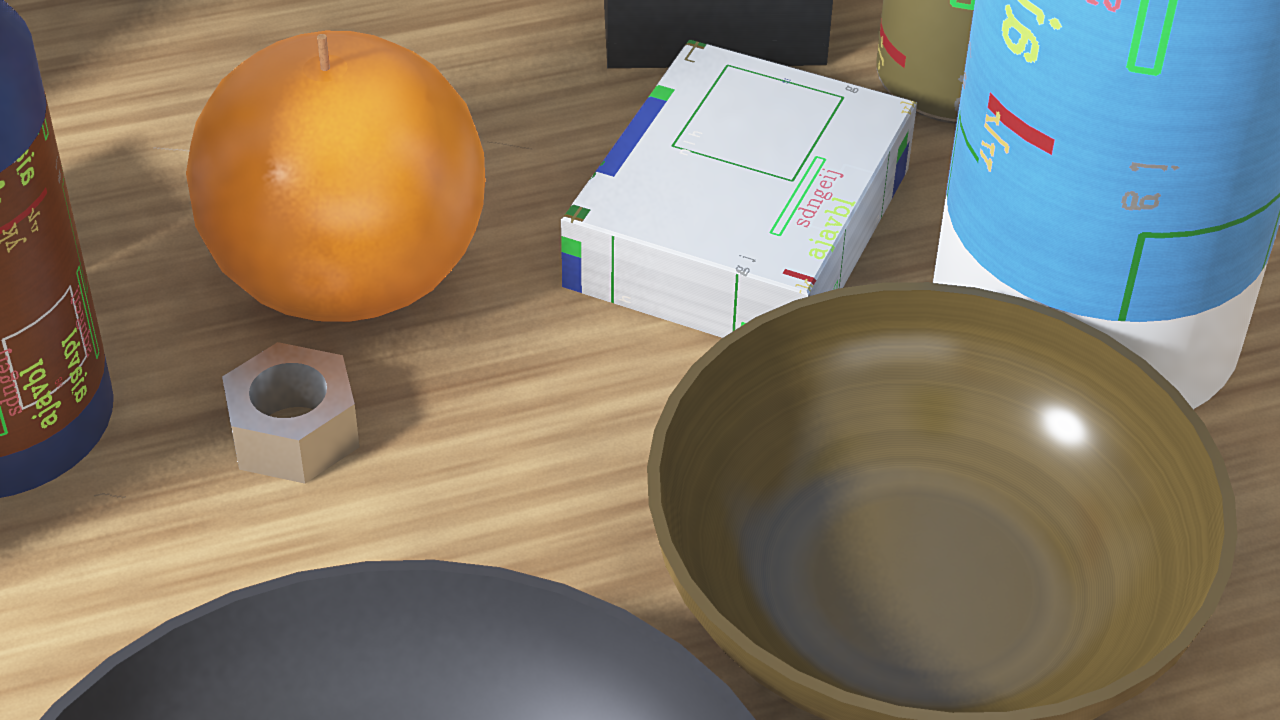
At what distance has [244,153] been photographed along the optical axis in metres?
0.558

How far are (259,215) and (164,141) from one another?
11.8cm

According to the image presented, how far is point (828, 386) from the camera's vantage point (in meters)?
0.564

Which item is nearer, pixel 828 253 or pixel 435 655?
pixel 435 655

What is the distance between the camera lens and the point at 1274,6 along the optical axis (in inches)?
19.15

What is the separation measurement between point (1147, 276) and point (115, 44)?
345 mm

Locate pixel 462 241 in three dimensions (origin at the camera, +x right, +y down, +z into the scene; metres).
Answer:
(-0.048, -0.032, 0.585)

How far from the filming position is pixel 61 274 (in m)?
0.531

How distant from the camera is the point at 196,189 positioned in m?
0.573

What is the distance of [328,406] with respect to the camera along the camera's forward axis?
1.836 ft

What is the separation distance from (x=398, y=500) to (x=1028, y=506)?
0.163 metres

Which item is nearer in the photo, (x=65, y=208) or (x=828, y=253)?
(x=65, y=208)

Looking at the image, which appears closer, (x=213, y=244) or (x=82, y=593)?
(x=82, y=593)

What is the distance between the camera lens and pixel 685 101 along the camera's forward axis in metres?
0.635

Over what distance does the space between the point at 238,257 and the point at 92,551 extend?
8.6 centimetres

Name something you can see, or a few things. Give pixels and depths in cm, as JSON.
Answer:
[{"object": "box", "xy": [736, 191], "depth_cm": 60.7}, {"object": "bowl", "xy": [939, 507], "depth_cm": 55.5}]

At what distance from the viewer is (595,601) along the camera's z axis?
48.4cm

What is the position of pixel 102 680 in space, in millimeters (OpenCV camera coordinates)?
(-117, 70, 467)
